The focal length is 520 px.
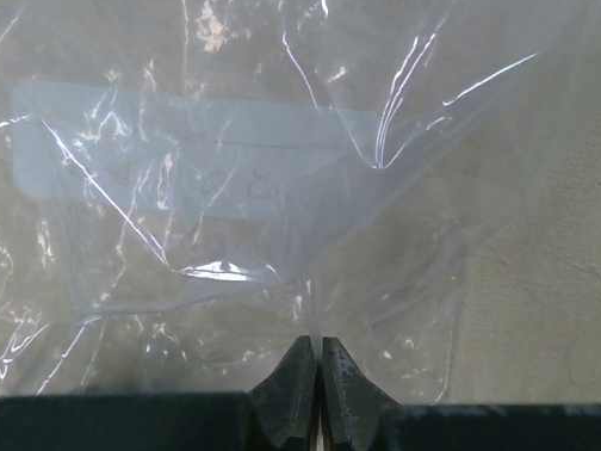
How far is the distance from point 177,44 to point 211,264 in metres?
0.071

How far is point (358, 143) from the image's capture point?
6.42 inches

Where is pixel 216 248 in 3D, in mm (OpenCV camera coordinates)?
(-28, 8, 173)

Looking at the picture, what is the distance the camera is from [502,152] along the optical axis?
0.162 metres

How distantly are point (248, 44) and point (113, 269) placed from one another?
8.7 cm

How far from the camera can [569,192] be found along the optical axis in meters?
0.164

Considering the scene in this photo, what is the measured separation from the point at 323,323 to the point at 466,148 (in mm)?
75

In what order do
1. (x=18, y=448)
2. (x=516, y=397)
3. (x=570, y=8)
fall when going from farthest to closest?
(x=516, y=397) → (x=570, y=8) → (x=18, y=448)

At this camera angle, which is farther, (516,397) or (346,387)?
(516,397)

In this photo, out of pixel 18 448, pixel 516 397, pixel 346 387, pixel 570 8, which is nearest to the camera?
pixel 18 448

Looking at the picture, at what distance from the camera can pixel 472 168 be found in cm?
16.4

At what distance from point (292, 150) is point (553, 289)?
99 mm

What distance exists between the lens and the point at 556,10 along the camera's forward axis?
153 millimetres

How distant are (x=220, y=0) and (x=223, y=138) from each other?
0.140 feet

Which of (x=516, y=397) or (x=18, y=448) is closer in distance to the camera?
(x=18, y=448)

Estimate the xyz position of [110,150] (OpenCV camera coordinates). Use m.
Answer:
(-0.061, -0.024, 0.170)

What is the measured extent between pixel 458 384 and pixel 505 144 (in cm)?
8.3

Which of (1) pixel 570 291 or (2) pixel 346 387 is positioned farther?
(1) pixel 570 291

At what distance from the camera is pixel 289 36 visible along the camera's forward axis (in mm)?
160

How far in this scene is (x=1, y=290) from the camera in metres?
0.184

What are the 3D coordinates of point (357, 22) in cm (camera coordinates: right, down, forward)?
(1.8, -6.3, 15.8)

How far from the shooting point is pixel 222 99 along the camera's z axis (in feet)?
0.540

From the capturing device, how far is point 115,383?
0.615 ft
